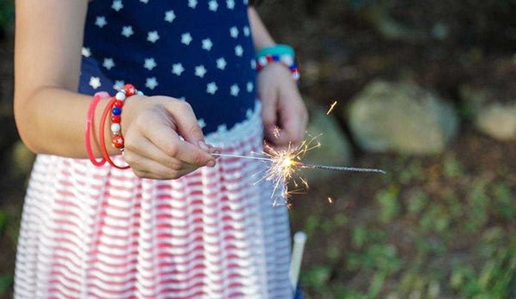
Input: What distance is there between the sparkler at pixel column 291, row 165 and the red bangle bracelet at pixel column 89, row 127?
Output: 22.0 cm.
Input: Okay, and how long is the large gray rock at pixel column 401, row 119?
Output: 23.4 cm.
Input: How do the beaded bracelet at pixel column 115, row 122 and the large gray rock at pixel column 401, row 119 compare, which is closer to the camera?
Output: The beaded bracelet.
